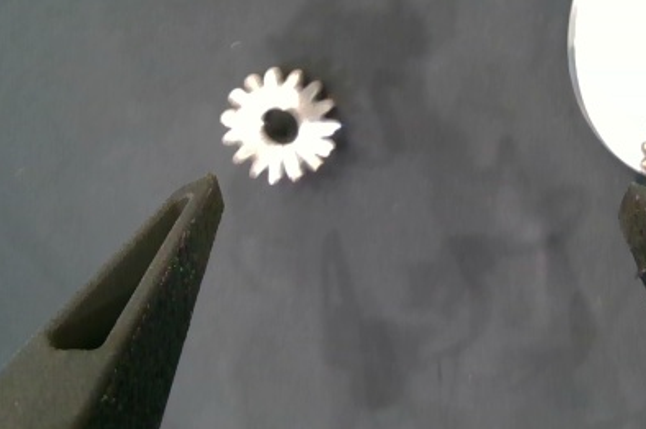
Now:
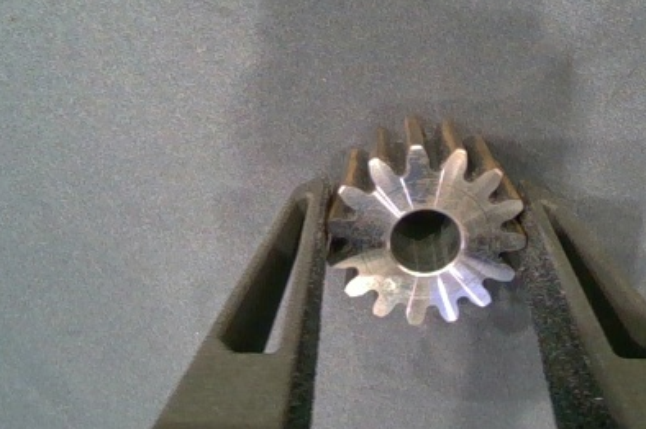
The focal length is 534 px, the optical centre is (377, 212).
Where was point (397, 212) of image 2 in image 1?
[263, 109]
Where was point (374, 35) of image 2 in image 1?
[259, 18]
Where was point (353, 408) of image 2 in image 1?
[256, 274]
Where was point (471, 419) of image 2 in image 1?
[336, 281]
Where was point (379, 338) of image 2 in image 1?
[271, 218]
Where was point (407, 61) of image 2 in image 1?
[279, 34]
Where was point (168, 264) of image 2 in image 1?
[131, 165]
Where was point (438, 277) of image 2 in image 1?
[293, 149]
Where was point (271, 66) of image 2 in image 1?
[199, 36]
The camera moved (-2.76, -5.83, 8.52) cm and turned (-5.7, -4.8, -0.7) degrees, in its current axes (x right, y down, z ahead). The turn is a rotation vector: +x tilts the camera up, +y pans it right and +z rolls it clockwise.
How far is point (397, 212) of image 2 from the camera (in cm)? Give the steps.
In image 1: (263, 109)
Lens distortion: small
With the camera's turn undone = (263, 109) rotated by (5.7, 4.8, 0.7) degrees = (308, 53)
Disparity in y = 53 - 212 = -159 px
Pixels from centre = 53 - 212 = -159 px
Depth = (focal length * move down - pixels from centre * move ahead) / disparity = (534 * (-5.83) - (-159) * 8.52) / (-159) = (-3113.22 - (-1354.68)) / (-159) = -1758.54 / (-159) = 11.1 cm
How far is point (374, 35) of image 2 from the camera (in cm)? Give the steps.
In image 1: (259, 18)
Lens distortion: small
With the camera's turn undone = (259, 18) rotated by (5.7, 4.8, 0.7) degrees = (304, -42)
Disparity in y = -42 - 35 = -77 px
Pixels from centre = -42 - 212 = -254 px
Depth = (focal length * move down - pixels from centre * move ahead) / disparity = (534 * (-5.83) - (-254) * 8.52) / (-77) = (-3113.22 - (-2164.08)) / (-77) = -949.14 / (-77) = 12.3 cm
